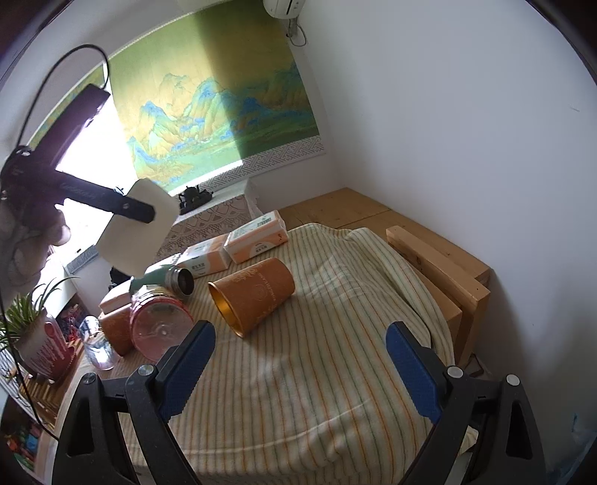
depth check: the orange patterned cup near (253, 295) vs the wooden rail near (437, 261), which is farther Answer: The wooden rail is further away.
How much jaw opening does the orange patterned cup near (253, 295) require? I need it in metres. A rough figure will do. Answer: I'd estimate 0.06 m.
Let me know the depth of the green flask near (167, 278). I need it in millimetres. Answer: It's roughly 322 mm from the lens.
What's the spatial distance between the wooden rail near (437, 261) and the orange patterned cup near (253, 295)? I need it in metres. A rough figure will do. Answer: Around 0.26 m.
